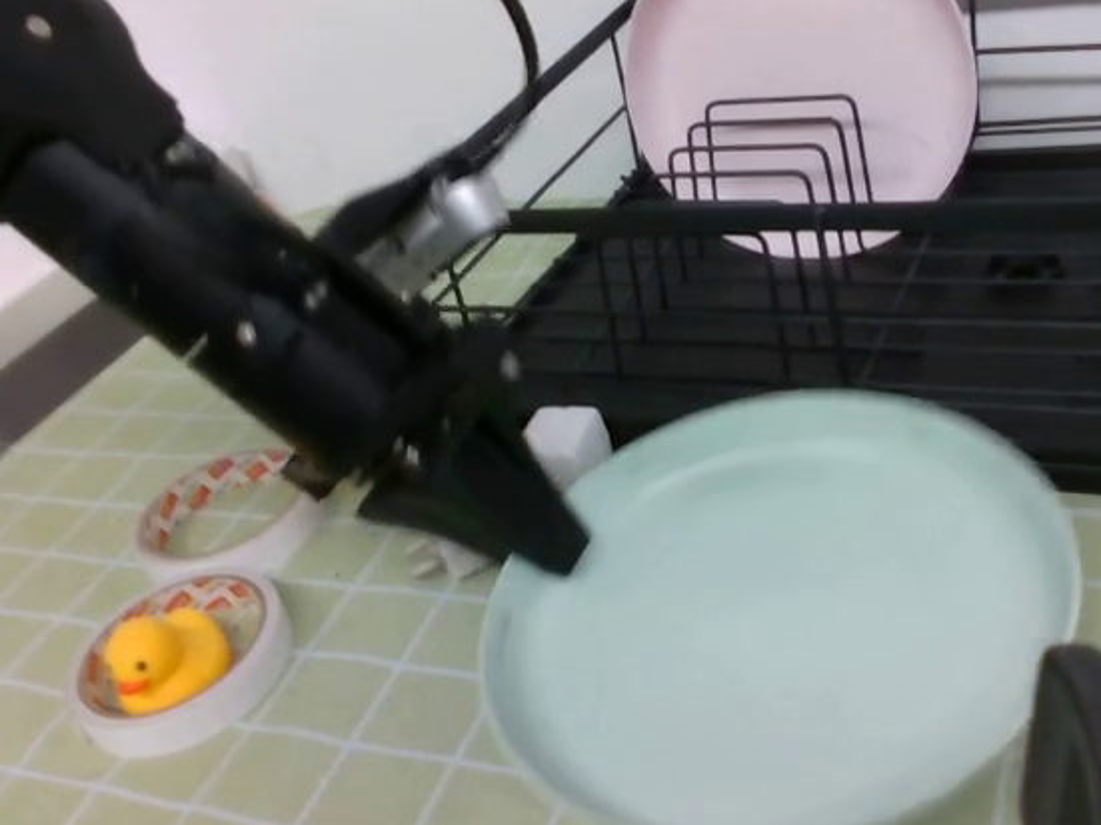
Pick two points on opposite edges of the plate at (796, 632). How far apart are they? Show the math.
Physical span ≈ 20.5 cm
Edges: (486, 623), (1074, 623)
Span in pixels = 1074 - 486 = 588 px
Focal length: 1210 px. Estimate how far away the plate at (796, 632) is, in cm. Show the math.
Depth = focal length · physical span / span in pixels = 1210 · 20.5 / 588 = 42.2 cm
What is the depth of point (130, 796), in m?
0.456
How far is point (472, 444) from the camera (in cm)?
40.0
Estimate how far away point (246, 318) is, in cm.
35.8
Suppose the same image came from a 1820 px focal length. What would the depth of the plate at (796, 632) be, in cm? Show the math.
Depth = focal length · physical span / span in pixels = 1820 · 20.5 / 588 = 63.5 cm
